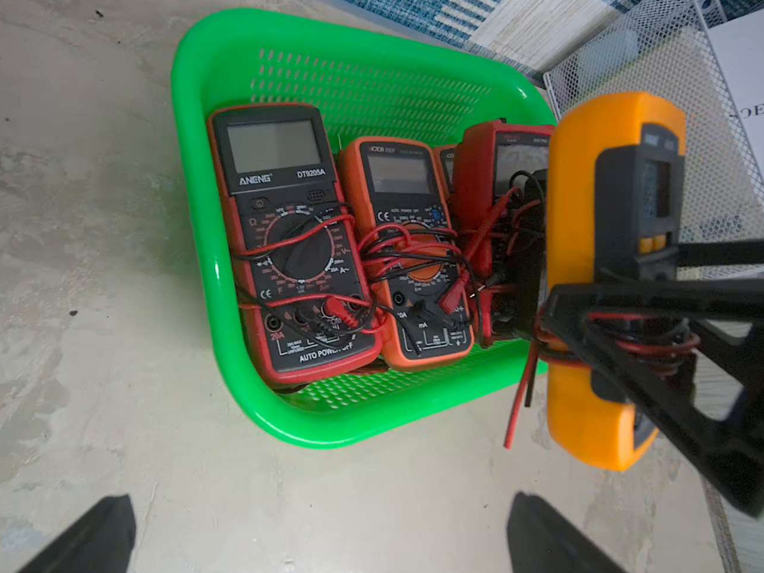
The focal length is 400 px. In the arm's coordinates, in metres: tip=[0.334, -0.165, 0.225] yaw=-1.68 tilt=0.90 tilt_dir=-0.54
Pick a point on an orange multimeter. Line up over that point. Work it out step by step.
Orange multimeter: pixel (407, 248)
Going straight down, the gripper lands at: (182, 462)
Offset right in the image ≈ 0.125 m
Offset up in the image ≈ 0.135 m
Image right, in the arm's axes = (cos(yaw), sin(yaw)) = (cos(-1.68), sin(-1.68)) = (-0.109, -0.994)
Image up, in the arm's axes = (-sin(yaw), cos(yaw)) = (0.994, -0.109)
Move = offset right · image right + offset up · image up = 0.125 · (-0.109, -0.994) + 0.135 · (0.994, -0.109) = (0.121, -0.139) m
Goal = tip + move = (0.334, -0.165) + (0.121, -0.139) = (0.455, -0.304) m
Length of the move = √(0.121² + (-0.139)²) = 0.184 m
Lined up before moving (within 0.02 m)? 0.184 ≥ 0.02, so no
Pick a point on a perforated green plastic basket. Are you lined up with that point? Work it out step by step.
Perforated green plastic basket: pixel (387, 86)
Going straight down, the gripper lands at: (182, 462)
Offset right in the image ≈ 0.123 m
Offset up in the image ≈ 0.280 m
Image right, in the arm's axes = (cos(yaw), sin(yaw)) = (cos(-1.68), sin(-1.68)) = (-0.109, -0.994)
Image up, in the arm's axes = (-sin(yaw), cos(yaw)) = (0.994, -0.109)
Move = offset right · image right + offset up · image up = 0.123 · (-0.109, -0.994) + 0.280 · (0.994, -0.109) = (0.265, -0.153) m
Goal = tip + move = (0.334, -0.165) + (0.265, -0.153) = (0.599, -0.318) m
Length of the move = √(0.265² + (-0.153)²) = 0.306 m
Lined up (within 0.02 m)? 0.306 ≥ 0.02, so no
